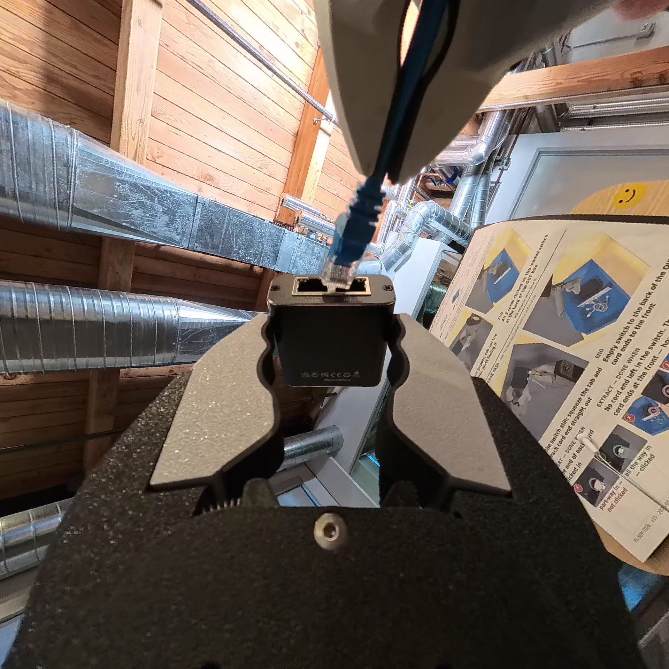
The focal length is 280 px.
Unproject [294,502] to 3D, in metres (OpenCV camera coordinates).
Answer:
(-0.478, 2.003, 3.336)

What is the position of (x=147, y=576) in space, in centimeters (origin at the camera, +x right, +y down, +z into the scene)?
(-2.9, 3.8, 4.4)

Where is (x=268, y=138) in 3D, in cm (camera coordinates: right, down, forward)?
(-54.5, -162.3, 232.9)

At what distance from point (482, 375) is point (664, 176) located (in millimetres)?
4041

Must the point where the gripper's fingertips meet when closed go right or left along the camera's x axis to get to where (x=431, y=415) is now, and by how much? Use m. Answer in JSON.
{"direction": "right", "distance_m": 0.028}

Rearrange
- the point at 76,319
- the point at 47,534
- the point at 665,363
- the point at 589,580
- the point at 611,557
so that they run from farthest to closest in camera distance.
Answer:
the point at 611,557 → the point at 47,534 → the point at 76,319 → the point at 665,363 → the point at 589,580

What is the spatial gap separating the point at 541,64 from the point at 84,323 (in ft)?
14.616

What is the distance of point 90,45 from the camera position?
1.553 metres

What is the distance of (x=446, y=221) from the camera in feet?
9.537

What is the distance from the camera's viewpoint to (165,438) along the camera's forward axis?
2.71 inches

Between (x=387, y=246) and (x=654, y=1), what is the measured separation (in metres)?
3.119

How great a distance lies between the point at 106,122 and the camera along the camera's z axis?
5.607 feet

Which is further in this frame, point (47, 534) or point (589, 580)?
point (47, 534)

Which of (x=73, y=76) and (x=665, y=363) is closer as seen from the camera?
(x=665, y=363)

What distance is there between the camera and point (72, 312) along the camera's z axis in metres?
1.416

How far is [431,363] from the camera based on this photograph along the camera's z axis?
3.76 inches

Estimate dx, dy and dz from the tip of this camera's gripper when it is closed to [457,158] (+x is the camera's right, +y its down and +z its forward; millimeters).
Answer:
(1276, -1814, 2760)

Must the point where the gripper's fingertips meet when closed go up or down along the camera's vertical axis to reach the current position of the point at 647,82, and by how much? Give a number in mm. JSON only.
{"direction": "up", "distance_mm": 1664}

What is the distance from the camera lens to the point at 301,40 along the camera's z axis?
86.10 inches

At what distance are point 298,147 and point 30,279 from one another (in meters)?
2.162

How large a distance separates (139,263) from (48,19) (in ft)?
4.151

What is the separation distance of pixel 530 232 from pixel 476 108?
15.09 inches

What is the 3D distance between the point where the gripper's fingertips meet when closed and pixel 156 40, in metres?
2.254

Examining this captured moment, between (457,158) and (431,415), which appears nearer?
(431,415)

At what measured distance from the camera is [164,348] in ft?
5.691

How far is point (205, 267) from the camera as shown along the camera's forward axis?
2.405m

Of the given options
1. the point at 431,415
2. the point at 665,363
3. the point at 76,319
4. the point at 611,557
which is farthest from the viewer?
the point at 611,557
